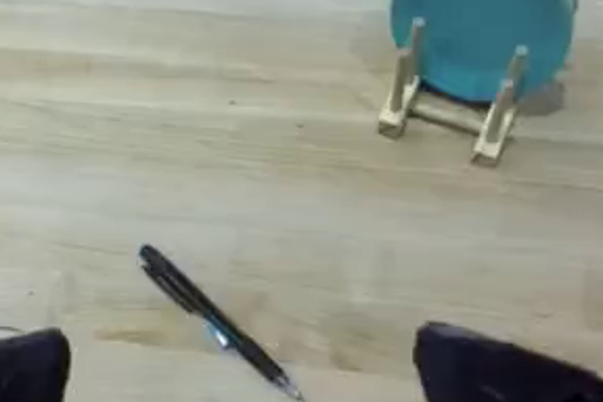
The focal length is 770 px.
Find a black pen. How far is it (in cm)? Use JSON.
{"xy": [170, 279], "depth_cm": 49.5}
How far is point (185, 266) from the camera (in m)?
0.508
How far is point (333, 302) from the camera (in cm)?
48.8
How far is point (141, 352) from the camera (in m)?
0.487
